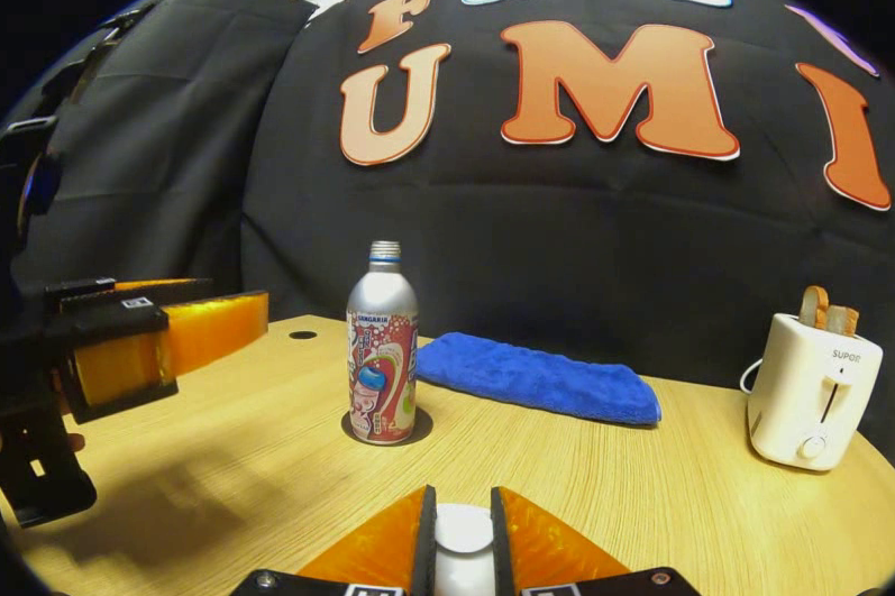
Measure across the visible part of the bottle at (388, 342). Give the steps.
Real size: about 5.4 cm
Opposite edges: (348, 342), (416, 342)
Size in the image = 416 - 348 = 68 px
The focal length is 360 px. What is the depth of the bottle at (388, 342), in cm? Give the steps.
Depth = focal length * real size / size in the image = 360 * 5.4 / 68 = 28.6 cm
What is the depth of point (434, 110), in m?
0.53
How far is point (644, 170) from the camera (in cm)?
39.3
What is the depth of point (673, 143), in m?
0.35
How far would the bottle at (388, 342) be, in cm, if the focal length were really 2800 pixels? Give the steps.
Depth = focal length * real size / size in the image = 2800 * 5.4 / 68 = 222.4 cm
